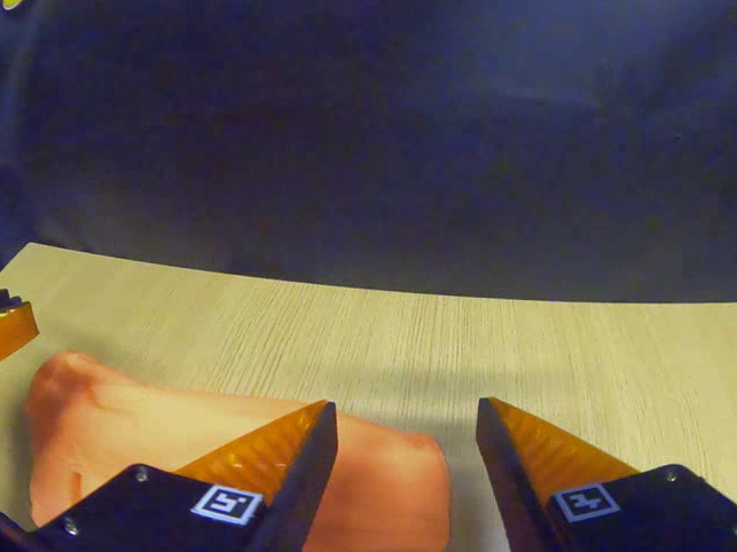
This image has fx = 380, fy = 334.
| the spot at (445,31) vs the spot at (586,229) nearer camera | spot at (445,31) |
| the spot at (423,214) z-depth (centimetres) | 27.9 |
| depth reading for the spot at (415,219) (centimetres) | 28.4 |
| proximity winner the spot at (99,254) vs the spot at (186,373) | spot at (186,373) |
| the spot at (243,326) range from camera (centimetres) | 33.8 |
| the spot at (99,254) to the spot at (445,31) dist (centimetres) | 50.2 |
